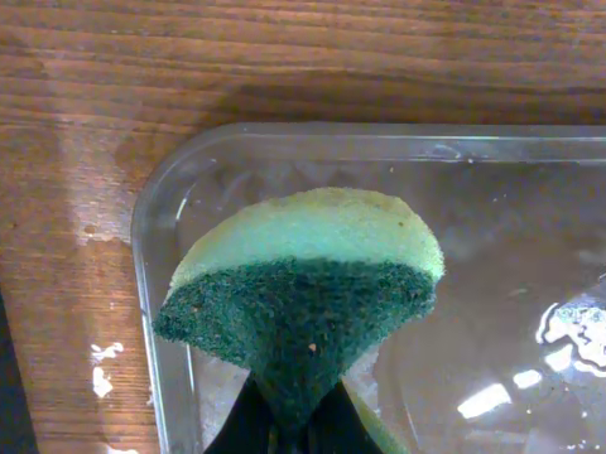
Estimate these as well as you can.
Prompt: Give me the range from the camera to point (572, 401).
Response: 20.0 cm

Prompt: i need the depth for the green sponge at (303, 278)
Response: 7.1 cm

Prompt: Answer this for the image: point (333, 59) closer to the camera than point (173, 381)?
Response: Yes

